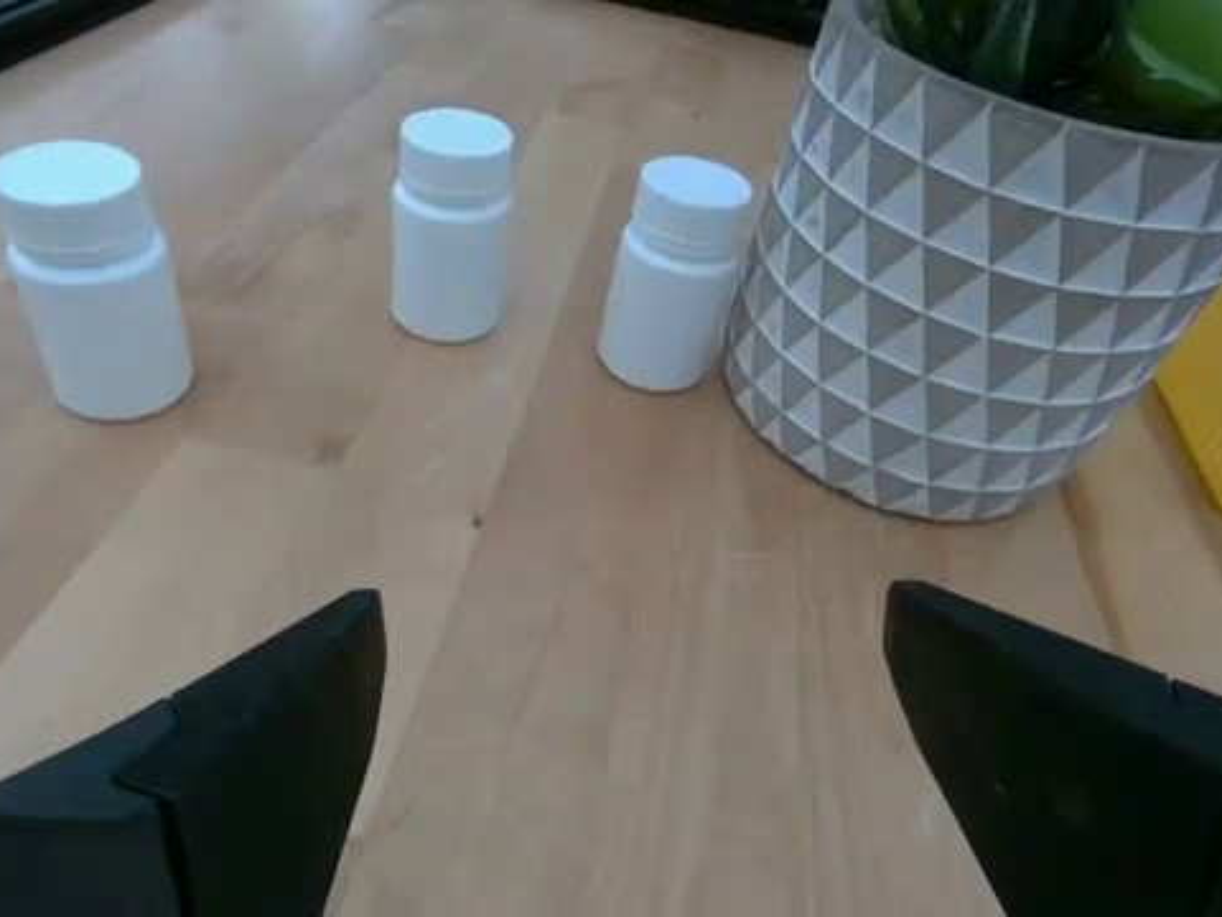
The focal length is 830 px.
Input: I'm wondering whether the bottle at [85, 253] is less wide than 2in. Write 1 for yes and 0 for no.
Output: 1
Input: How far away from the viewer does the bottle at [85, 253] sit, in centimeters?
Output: The bottle at [85, 253] is at a depth of 20.9cm.
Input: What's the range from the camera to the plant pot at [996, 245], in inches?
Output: The plant pot at [996, 245] is at a depth of 7.9in.
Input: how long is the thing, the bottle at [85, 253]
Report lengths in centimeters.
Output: Physically, the bottle at [85, 253] is about 7.7cm in length.
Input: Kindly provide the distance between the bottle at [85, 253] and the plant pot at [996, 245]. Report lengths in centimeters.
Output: The distance of the bottle at [85, 253] from the plant pot at [996, 245] is about 22.9cm.
